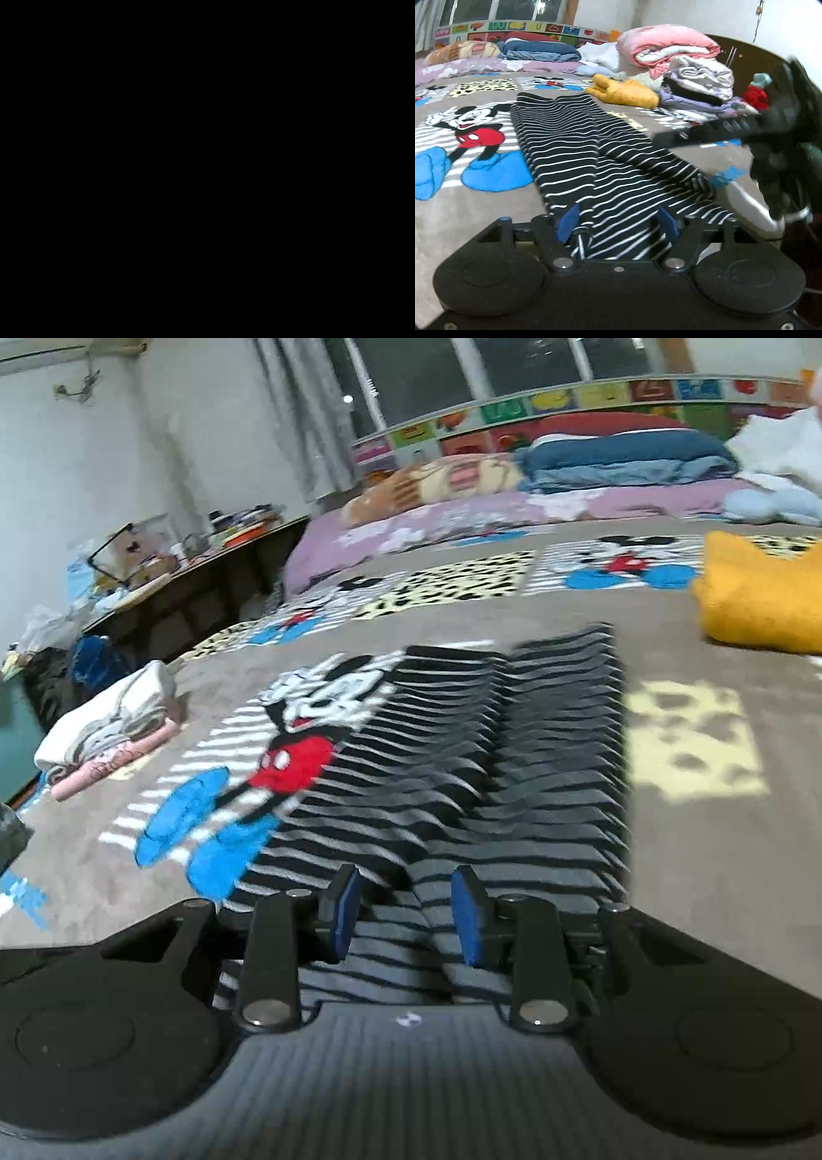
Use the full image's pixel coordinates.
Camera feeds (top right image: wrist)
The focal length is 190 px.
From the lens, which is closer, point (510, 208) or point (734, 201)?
point (510, 208)

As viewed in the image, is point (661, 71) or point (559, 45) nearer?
point (661, 71)

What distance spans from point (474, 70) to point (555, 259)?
4.063ft

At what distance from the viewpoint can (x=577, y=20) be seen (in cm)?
137.9

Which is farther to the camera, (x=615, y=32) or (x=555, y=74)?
(x=615, y=32)

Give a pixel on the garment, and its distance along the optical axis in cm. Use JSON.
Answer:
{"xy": [578, 152], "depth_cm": 21.2}

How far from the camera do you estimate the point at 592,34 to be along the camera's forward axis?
150.6cm

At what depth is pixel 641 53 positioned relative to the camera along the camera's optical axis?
0.93 metres

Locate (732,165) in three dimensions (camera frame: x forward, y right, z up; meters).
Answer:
(0.357, 0.240, -0.005)

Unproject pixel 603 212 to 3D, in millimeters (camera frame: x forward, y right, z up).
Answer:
(168, -15, -45)

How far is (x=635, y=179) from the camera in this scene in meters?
0.23

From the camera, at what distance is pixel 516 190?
17.0cm

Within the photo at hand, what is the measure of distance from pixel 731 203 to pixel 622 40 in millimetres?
1239

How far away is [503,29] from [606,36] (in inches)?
39.47

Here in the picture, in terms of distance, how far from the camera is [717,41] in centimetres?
105.6

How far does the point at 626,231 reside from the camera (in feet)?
0.50

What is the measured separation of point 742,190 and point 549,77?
3.077 ft

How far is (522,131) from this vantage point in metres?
0.24

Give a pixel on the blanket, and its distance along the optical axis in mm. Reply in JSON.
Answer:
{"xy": [478, 198], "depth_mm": 144}
